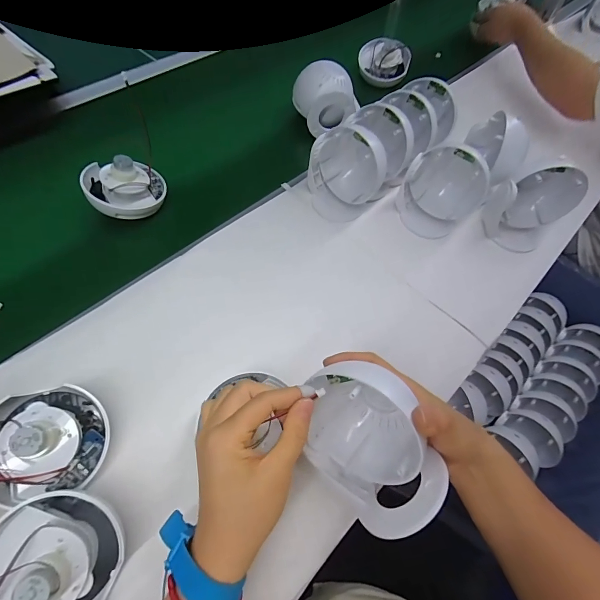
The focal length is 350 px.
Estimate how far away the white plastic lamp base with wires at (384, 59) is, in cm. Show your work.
Opposite edges: (357, 59), (411, 59)
Physical size: about 11.2 cm
Size in pixels = 411 - 357 = 54 px
Depth = focal length * physical size / size in pixels = 350 * 11.2 / 54 = 72.6 cm
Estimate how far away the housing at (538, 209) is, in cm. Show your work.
Opposite edges: (494, 243), (572, 165)
Physical size: about 16.4 cm
Size in pixels = sqrt((572 - 494)^2 + (243 - 165)^2) = 110 px
Depth = focal length * physical size / size in pixels = 350 * 16.4 / 110 = 52.2 cm
